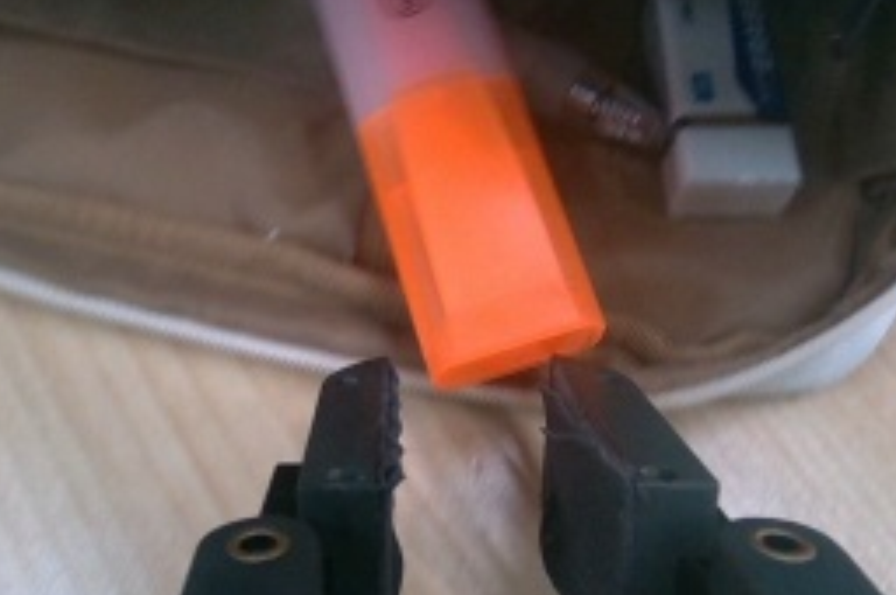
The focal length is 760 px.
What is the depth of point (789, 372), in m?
0.123
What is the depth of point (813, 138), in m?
0.125
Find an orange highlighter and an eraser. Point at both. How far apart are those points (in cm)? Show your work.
Orange highlighter: at (460, 194), depth ~ 11.3 cm
Eraser: at (722, 89), depth ~ 12.2 cm
Offset across the image ~ 4.7 cm
Depth offset = 12.2 - 11.3 = 0.9 cm
Straight-line distance = sqrt(offset across the image**2 + depth offset**2) = sqrt(4.7**2 + 0.9**2) = 4.8 cm
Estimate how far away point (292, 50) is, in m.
0.143
